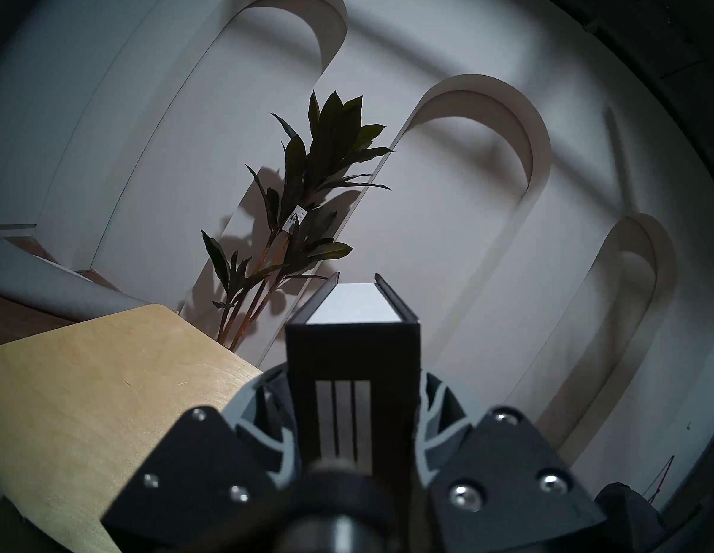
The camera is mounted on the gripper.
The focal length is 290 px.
The spot at pixel (473, 2) — depth?
roughly 1.32 metres
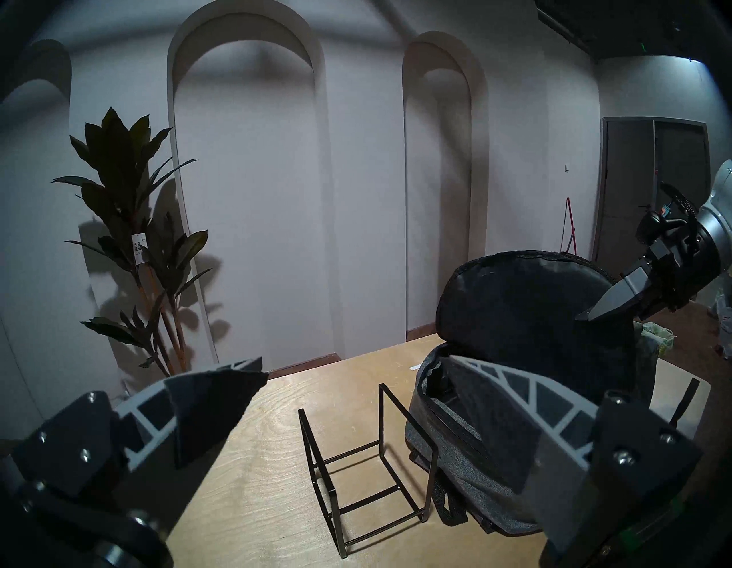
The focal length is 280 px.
The spot at pixel (437, 210) — depth?
roughly 2.15 metres
